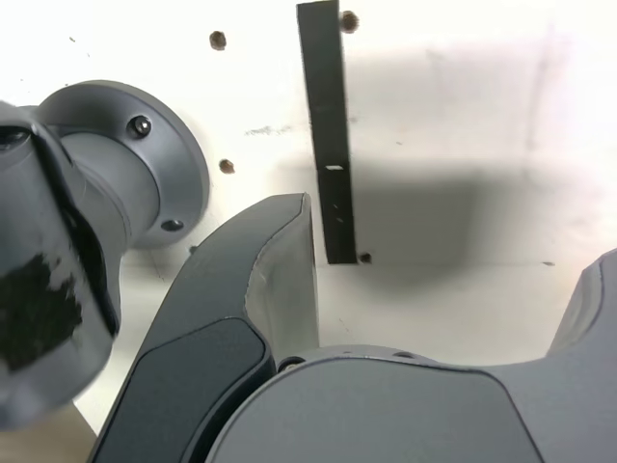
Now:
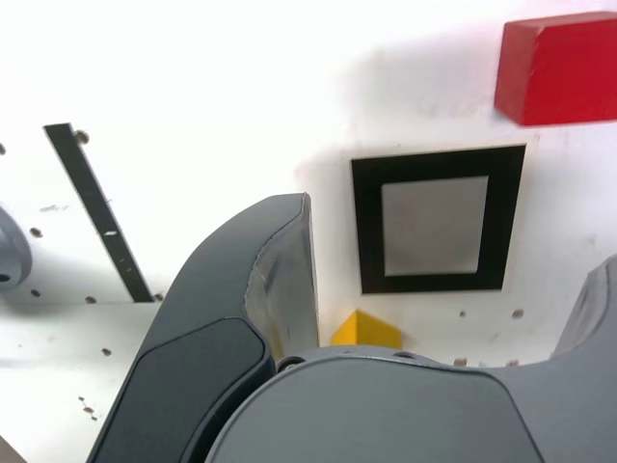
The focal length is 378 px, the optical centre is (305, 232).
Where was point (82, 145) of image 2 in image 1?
[343, 34]
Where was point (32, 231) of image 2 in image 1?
[222, 164]
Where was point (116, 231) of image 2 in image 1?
[342, 165]
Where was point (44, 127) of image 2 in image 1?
[299, 6]
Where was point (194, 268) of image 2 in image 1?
on the gripper
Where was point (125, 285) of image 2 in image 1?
[325, 241]
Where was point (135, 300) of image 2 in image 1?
[330, 261]
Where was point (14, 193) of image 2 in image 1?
[216, 108]
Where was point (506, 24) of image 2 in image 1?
out of view
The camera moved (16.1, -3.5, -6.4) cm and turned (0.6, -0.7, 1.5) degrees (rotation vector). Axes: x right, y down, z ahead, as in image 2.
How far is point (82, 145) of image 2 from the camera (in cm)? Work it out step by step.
Same point in image 1: (343, 34)
Lens distortion: small
Corrected for the turn = (343, 34) rotated by (-0.6, 0.7, -1.5) degrees = (342, 38)
Parallax in x = 342 - 82 = 260 px
Pixels from centre = 342 - 305 = 37 px
Depth = (focal length * move right - pixels from centre * move ahead) / parallax = (378 * 16.1 - 37 * (-6.4)) / 260 = (6085.8 - (-236.8)) / 260 = 6322.6 / 260 = 24.3 cm
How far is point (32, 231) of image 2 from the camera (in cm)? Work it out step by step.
Same point in image 1: (222, 164)
Lens distortion: small
Corrected for the turn = (222, 164) rotated by (-0.6, 0.7, -1.5) degrees = (225, 170)
Parallax in x = 225 - 32 = 193 px
Pixels from centre = 225 - 305 = -80 px
Depth = (focal length * move right - pixels from centre * move ahead) / parallax = (378 * 16.1 - (-80) * (-6.4)) / 193 = (6085.8 - 512) / 193 = 5573.8 / 193 = 28.9 cm
